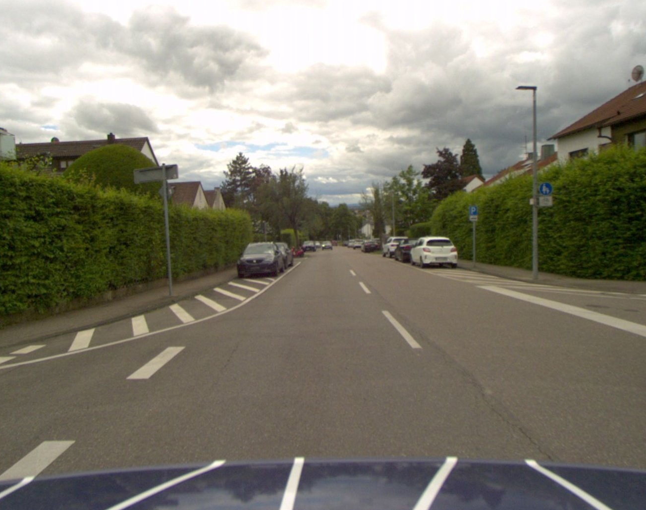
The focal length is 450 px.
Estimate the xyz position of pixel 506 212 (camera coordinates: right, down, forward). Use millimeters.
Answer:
(8297, -1975, 20847)

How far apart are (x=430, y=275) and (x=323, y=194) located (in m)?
29.1

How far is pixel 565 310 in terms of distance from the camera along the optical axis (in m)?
9.60

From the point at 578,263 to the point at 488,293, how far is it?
4277 mm

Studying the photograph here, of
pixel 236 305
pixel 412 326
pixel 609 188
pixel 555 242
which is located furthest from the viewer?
pixel 555 242

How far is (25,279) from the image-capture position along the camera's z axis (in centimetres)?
841

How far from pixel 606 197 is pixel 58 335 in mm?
14491

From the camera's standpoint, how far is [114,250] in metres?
11.6

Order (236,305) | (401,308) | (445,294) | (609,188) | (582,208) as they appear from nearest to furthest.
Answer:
(401,308) → (236,305) → (445,294) → (609,188) → (582,208)

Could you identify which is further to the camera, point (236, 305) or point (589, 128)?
point (589, 128)

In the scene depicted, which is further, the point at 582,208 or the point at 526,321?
the point at 582,208

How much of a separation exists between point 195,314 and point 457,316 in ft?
19.0

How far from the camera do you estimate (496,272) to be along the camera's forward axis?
19.7 metres

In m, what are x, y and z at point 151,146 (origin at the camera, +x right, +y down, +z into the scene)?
(-16.70, -10.55, 42.64)

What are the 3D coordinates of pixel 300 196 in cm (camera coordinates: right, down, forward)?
(-224, -577, 4356)

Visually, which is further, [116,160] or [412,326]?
[116,160]

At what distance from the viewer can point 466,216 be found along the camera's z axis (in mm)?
25426

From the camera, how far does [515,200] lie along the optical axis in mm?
20489

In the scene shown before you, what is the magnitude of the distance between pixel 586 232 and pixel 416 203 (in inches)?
1663

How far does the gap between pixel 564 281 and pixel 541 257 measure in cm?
170

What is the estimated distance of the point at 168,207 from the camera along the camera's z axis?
1540 centimetres

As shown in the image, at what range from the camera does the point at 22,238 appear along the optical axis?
8.06 m

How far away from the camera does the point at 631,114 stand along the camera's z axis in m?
23.0
